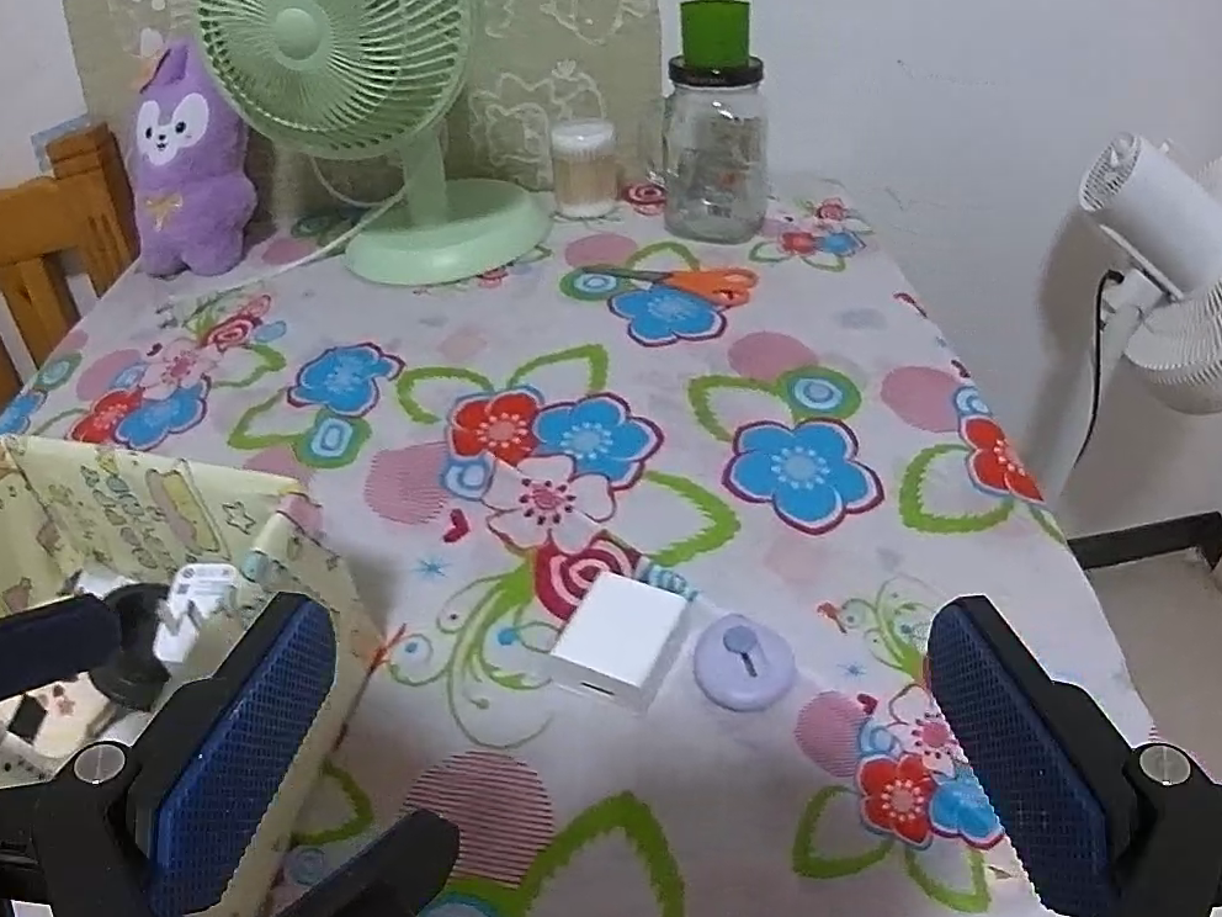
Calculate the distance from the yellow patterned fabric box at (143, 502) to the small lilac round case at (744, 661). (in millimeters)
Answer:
255 millimeters
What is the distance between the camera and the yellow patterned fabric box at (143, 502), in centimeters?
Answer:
26.7 centimeters
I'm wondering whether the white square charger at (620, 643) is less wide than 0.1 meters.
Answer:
Yes
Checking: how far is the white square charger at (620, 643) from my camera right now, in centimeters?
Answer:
27.6 centimeters
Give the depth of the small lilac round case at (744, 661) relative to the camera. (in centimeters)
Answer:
28.2 centimeters
